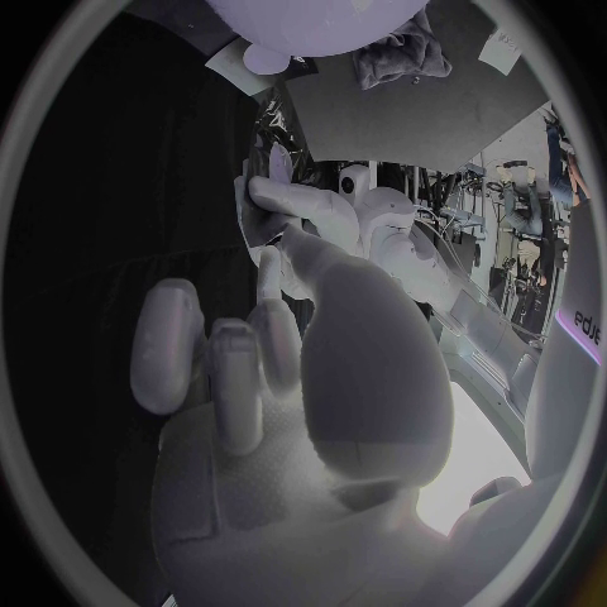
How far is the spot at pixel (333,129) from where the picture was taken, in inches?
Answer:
It's roughly 16.1 in from the lens.
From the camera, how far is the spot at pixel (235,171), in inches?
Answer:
Close to 26.5 in.
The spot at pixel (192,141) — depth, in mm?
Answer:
It's roughly 431 mm from the lens.
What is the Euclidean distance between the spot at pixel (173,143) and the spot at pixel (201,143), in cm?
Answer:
That's roughly 12.3 cm.
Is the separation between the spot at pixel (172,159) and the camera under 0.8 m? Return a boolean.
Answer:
True
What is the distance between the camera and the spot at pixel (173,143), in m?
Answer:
Its depth is about 0.369 m.
